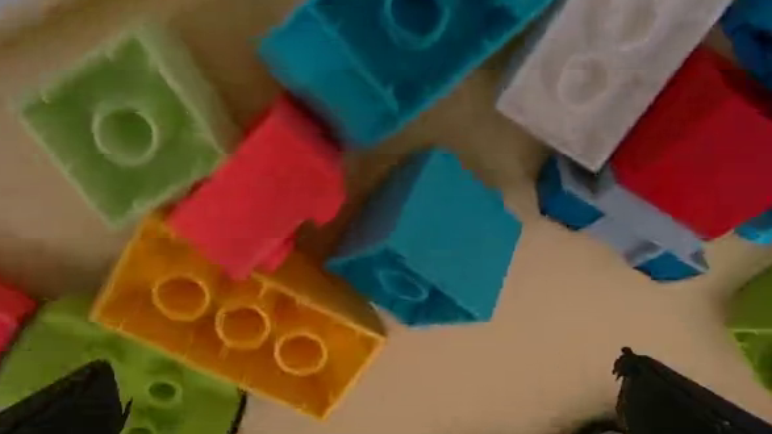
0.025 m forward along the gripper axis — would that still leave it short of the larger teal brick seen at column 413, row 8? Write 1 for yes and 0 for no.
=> 1
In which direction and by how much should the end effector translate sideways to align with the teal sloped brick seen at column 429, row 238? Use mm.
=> right: 13 mm
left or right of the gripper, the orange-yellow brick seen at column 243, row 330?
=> left
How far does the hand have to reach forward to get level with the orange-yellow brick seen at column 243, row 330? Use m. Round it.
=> 0.03 m
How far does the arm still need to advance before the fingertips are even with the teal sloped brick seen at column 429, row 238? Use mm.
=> 29 mm
